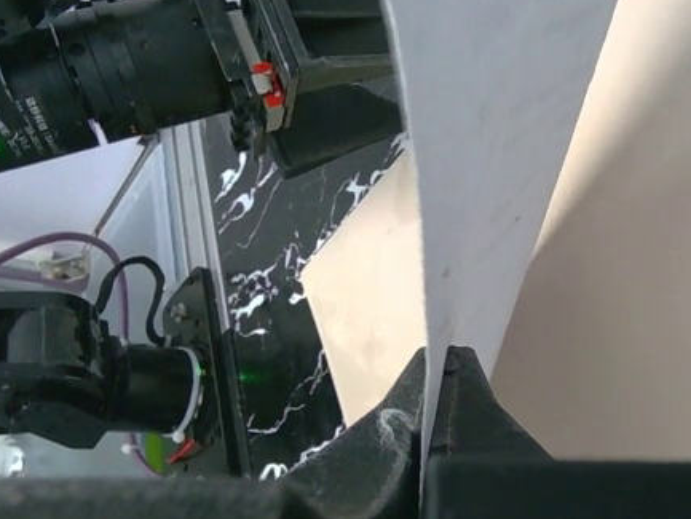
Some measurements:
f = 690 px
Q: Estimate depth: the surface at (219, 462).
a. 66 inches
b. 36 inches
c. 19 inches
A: c
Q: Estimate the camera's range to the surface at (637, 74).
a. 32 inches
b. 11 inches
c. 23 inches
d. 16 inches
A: b
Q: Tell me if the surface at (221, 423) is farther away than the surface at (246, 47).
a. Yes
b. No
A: a
